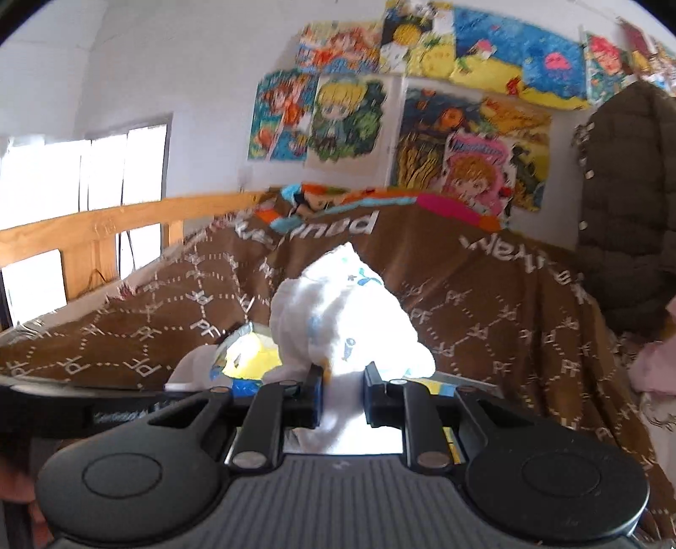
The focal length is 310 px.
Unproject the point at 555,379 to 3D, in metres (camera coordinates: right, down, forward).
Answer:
(0.287, 0.117, 0.341)

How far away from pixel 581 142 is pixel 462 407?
3.102 feet

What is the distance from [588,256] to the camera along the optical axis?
1.932ft

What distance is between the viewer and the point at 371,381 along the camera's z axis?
4.38 inches

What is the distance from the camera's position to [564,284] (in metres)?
0.505

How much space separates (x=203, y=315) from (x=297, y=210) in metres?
0.554

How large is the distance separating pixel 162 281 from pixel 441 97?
38.18 inches

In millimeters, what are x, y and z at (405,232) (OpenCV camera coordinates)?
(118, -116, 577)

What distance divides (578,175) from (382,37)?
828mm

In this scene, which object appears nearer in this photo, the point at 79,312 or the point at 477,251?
the point at 79,312

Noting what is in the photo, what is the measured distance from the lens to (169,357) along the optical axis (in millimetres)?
293

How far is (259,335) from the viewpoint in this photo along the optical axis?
0.406m

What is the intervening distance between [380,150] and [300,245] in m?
0.571

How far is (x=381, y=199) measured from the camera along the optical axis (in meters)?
0.672

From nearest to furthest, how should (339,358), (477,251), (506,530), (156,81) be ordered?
(506,530), (339,358), (477,251), (156,81)

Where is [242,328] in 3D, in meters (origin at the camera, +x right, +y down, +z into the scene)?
(-0.130, 0.046, 0.390)

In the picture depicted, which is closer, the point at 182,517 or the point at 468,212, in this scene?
the point at 182,517

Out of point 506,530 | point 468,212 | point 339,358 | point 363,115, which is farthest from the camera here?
point 363,115

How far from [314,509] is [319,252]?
53.6 centimetres

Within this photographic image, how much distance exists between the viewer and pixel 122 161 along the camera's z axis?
1.323 meters

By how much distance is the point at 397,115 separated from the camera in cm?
91.1

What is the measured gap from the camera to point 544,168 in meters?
0.820
